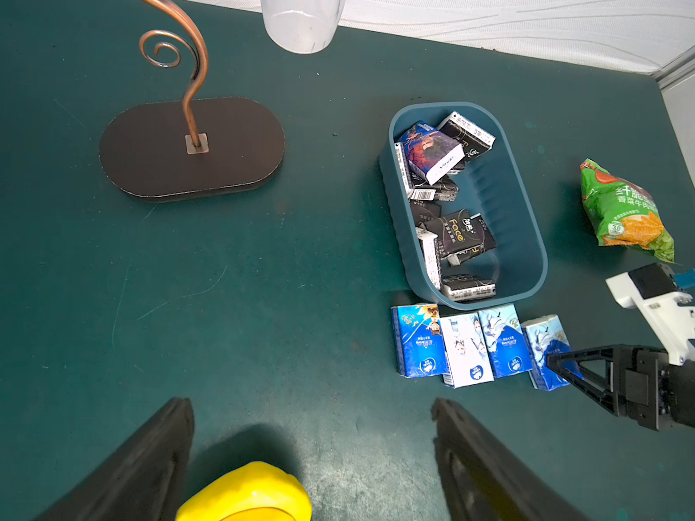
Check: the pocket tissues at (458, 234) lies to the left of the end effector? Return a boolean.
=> False
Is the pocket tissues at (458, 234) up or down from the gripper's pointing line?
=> To aim directly at the pocket tissues at (458, 234), the end effector must shift, in its own frame, down.
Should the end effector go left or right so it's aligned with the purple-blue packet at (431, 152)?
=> The purple-blue packet at (431, 152)? right.
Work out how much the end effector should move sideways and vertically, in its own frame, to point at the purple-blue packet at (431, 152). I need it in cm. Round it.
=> Move the gripper 14 cm right and 3 cm up.
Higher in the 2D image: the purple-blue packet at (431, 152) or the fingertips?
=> The purple-blue packet at (431, 152) is higher in the 2D image.
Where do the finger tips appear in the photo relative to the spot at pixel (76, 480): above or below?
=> The finger tips appear above the spot at pixel (76, 480) in the photo.
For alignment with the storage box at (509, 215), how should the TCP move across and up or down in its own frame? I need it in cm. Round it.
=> The alignment correction needed for the storage box at (509, 215) in the tool frame is 25 cm right and 4 cm down.
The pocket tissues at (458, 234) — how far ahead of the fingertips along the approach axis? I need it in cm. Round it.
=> Approx. 25 cm.
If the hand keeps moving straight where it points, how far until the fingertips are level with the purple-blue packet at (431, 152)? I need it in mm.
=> Approximately 286 mm.
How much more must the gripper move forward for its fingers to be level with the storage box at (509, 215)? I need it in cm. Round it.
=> Roughly 28 cm.
